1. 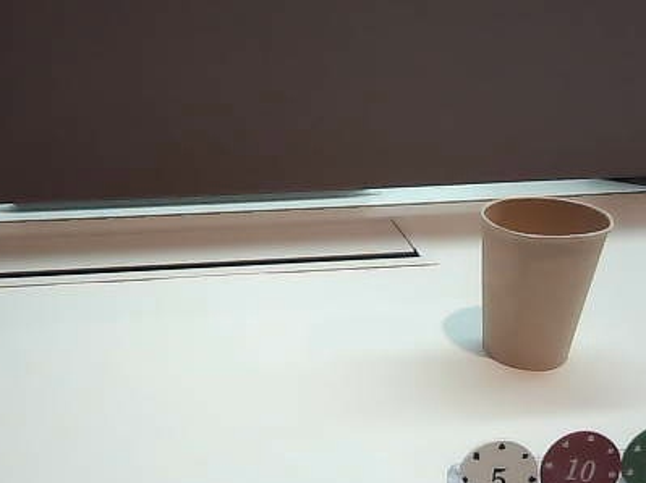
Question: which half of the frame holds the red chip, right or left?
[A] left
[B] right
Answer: [B] right

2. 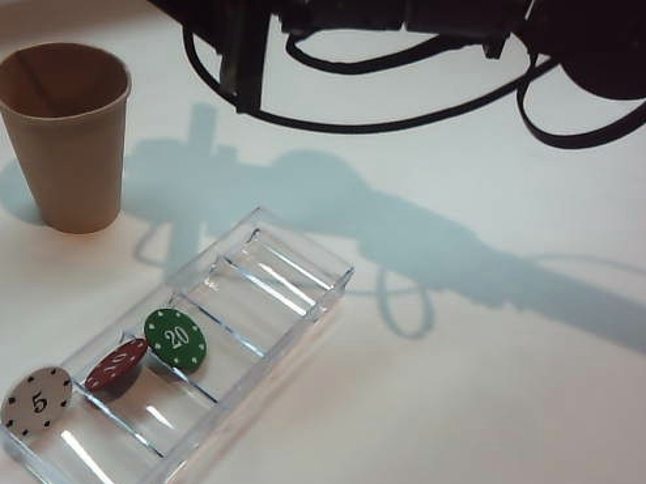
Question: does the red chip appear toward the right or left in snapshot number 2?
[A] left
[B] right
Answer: [A] left

